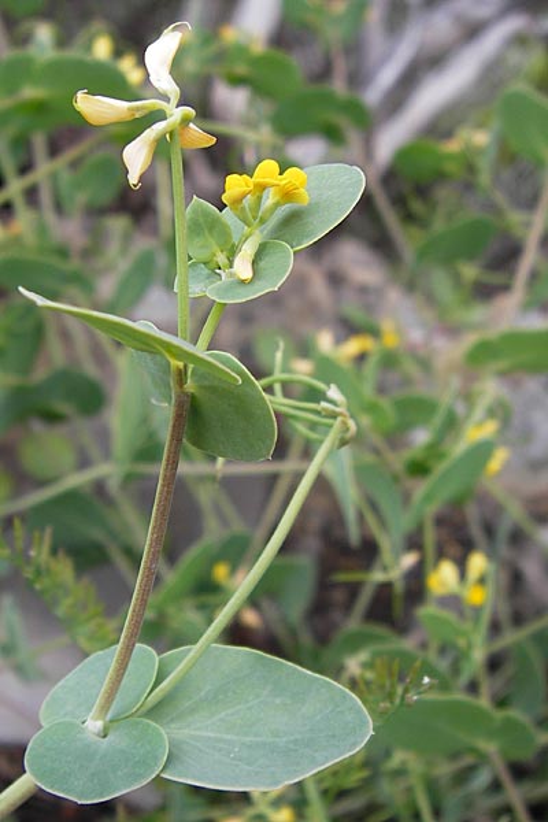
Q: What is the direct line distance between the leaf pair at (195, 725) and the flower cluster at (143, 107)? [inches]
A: 2.9 inches.
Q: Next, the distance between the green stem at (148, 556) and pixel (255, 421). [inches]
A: 0.8 inches.
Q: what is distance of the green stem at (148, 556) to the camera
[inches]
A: 6.6 inches.
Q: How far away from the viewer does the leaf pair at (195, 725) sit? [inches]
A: 7.0 inches.
